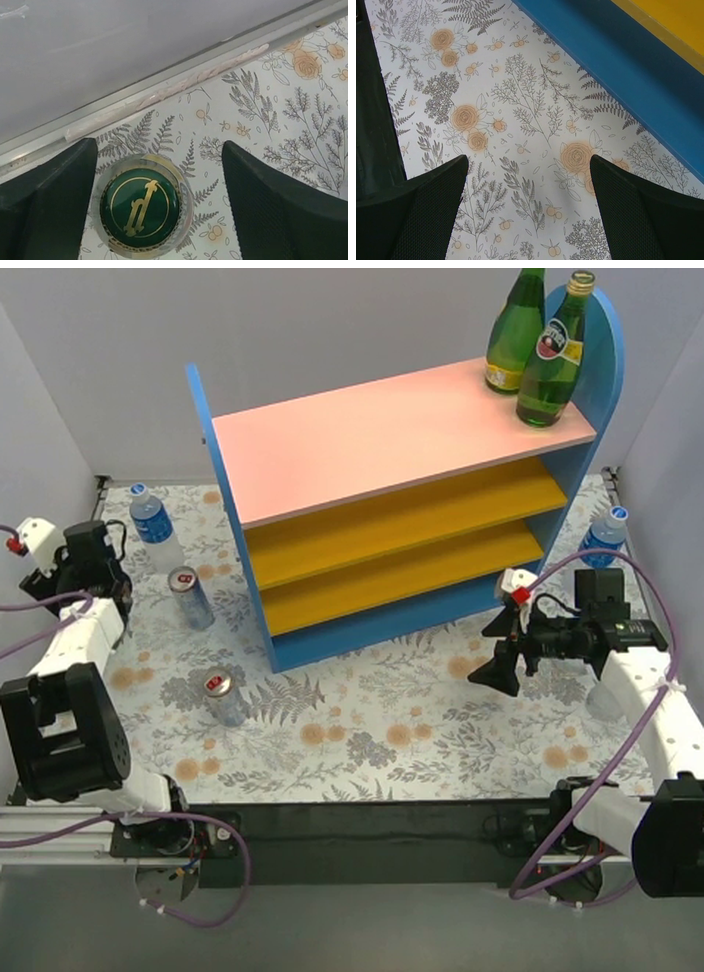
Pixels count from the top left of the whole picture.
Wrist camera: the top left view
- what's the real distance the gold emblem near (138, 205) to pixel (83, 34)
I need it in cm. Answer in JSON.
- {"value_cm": 15.2}
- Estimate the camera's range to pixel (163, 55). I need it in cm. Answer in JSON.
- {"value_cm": 31.2}
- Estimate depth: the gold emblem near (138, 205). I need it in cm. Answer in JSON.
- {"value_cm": 10.1}
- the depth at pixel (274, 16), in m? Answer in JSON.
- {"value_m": 0.363}
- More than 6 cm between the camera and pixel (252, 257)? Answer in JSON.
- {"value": true}
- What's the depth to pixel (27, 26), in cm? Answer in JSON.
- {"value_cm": 17.7}
